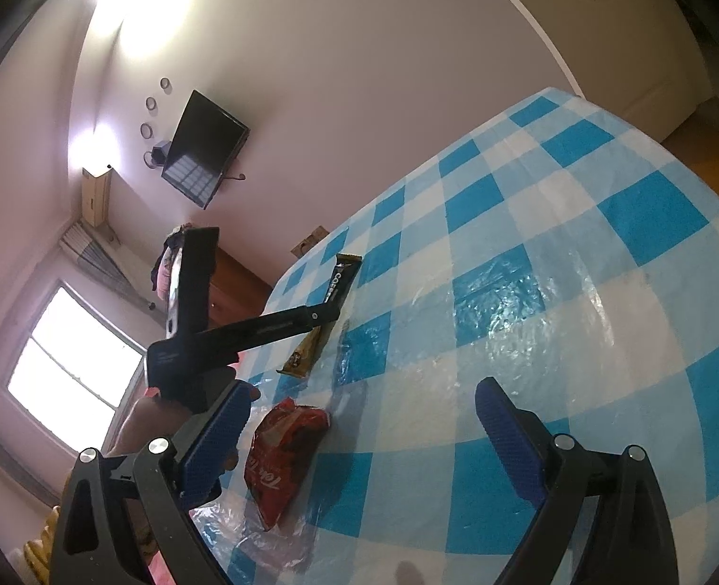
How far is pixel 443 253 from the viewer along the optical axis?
223 mm

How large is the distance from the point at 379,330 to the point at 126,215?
2.942 metres

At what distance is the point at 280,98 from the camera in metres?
1.154

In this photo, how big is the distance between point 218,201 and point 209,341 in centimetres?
190.0

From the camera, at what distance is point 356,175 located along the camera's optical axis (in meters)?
1.428

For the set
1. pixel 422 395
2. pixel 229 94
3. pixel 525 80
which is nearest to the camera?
pixel 422 395

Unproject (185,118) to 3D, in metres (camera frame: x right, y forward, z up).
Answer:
(-0.955, 1.182, 0.960)

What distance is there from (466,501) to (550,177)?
8.50 inches

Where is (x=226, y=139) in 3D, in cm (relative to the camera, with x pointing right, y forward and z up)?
(-70.6, 128.1, 81.4)

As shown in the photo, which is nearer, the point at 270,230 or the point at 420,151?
the point at 420,151

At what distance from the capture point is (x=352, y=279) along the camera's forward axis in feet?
1.054

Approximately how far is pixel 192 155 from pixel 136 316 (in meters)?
1.903

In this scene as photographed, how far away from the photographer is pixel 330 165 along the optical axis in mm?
1410

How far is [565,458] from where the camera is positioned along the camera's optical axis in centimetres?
5.6

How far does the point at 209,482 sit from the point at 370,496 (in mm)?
102

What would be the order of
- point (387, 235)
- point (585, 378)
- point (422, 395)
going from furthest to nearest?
point (387, 235) → point (422, 395) → point (585, 378)

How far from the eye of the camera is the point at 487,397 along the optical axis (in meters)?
0.099

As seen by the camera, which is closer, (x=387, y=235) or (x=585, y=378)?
(x=585, y=378)

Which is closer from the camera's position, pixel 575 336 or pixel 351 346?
pixel 575 336

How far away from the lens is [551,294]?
12.9 cm

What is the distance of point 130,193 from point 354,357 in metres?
2.660

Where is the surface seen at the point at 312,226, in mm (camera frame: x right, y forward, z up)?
(-291, 1755, 408)

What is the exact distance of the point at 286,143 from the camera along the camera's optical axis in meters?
1.350
